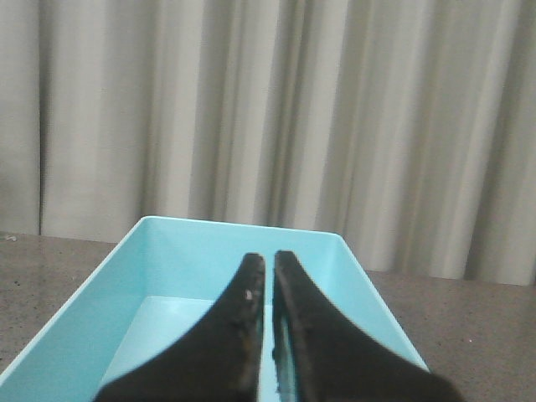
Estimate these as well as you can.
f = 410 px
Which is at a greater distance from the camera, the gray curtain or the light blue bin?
the gray curtain
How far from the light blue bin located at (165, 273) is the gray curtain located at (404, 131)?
41.7 cm
